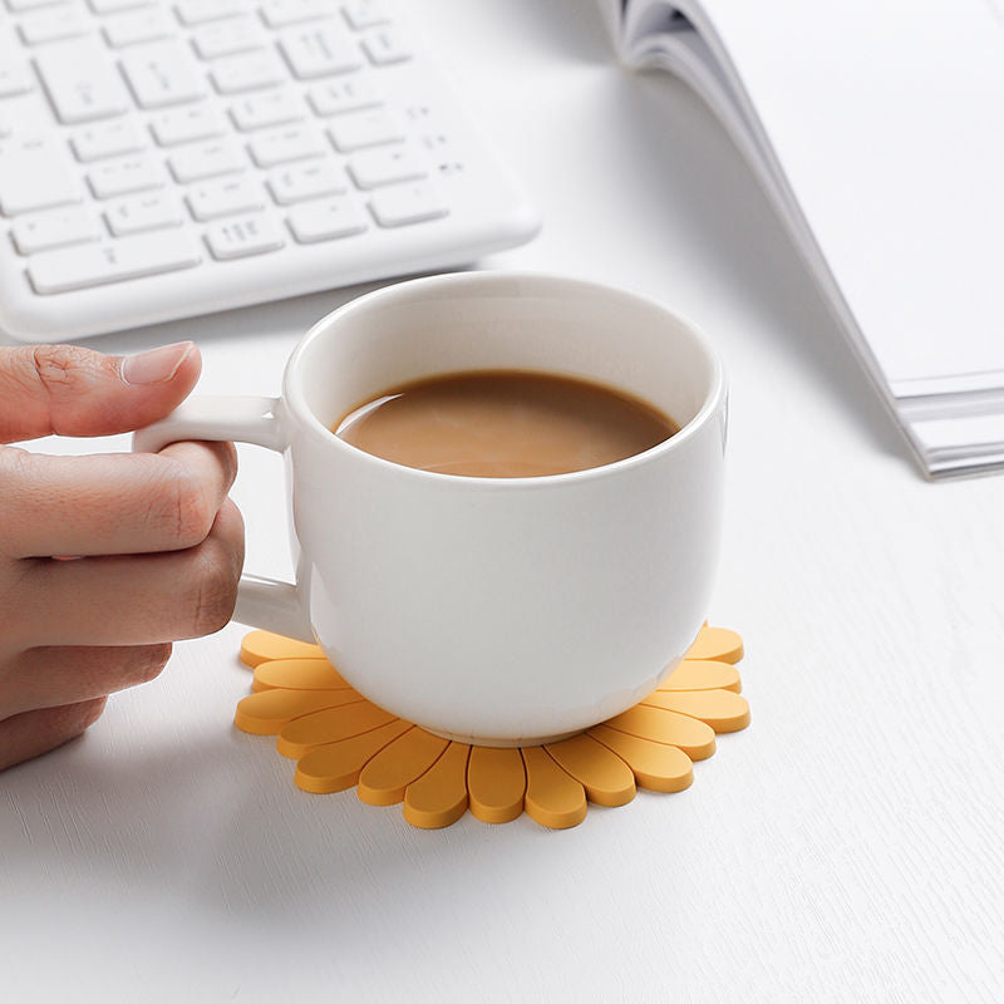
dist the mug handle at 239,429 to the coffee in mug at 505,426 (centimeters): 5.6
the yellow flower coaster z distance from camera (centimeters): 41.2
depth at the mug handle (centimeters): 40.4
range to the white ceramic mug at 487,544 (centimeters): 37.5
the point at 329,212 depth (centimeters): 55.9
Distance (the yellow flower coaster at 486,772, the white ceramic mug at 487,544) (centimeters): 5.8
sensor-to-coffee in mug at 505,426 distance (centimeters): 42.9
